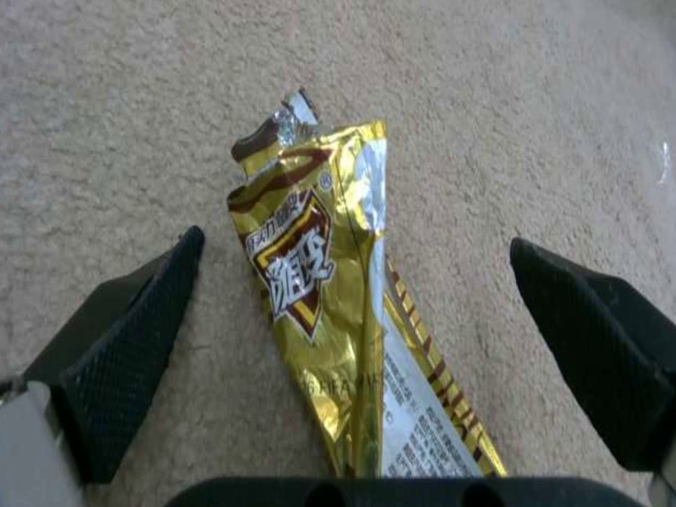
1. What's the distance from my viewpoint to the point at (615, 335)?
8 centimetres
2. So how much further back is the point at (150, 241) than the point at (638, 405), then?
4 centimetres
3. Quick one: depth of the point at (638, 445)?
7 centimetres
